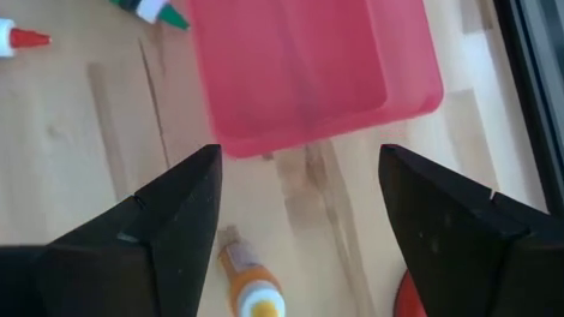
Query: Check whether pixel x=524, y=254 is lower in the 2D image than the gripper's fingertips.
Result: Yes
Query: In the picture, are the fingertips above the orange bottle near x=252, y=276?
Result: Yes
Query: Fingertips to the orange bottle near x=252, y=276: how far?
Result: About 16.9 centimeters
